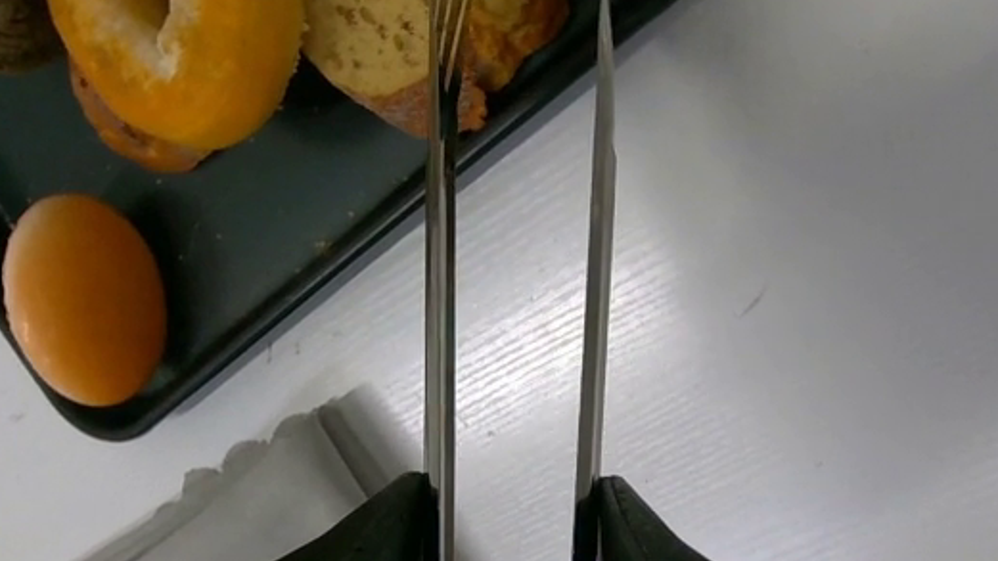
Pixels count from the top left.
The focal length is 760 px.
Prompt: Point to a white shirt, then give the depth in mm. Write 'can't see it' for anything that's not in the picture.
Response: can't see it

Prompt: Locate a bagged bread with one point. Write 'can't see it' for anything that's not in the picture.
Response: can't see it

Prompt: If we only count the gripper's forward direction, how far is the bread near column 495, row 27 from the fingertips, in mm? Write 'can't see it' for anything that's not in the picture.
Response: The bread near column 495, row 27 is 151 mm ahead.

